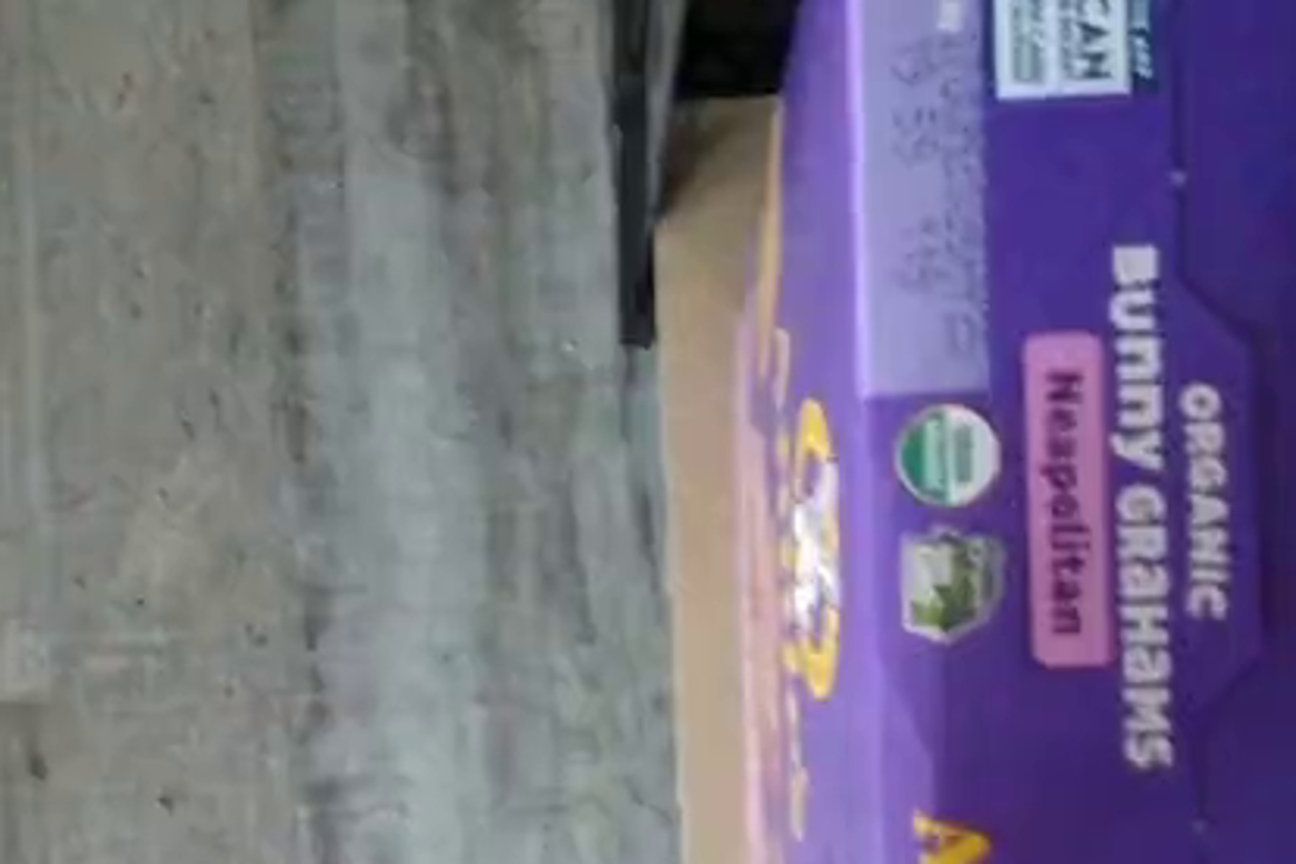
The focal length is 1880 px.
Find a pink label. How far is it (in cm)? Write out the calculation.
Location: (1062, 364)
Endpoints: (1064, 333), (1071, 665)
Span in the image = sqrt((1071 - 1064)**2 + (665 - 333)**2) = 332 px
Actual span ~ 3.2 cm
Distance from the camera = focal length * actual span / span in the image = 1880 * 3.2 / 332 = 18.1 cm
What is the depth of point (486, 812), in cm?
45.4
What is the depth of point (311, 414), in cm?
46.0
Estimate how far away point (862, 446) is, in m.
0.18
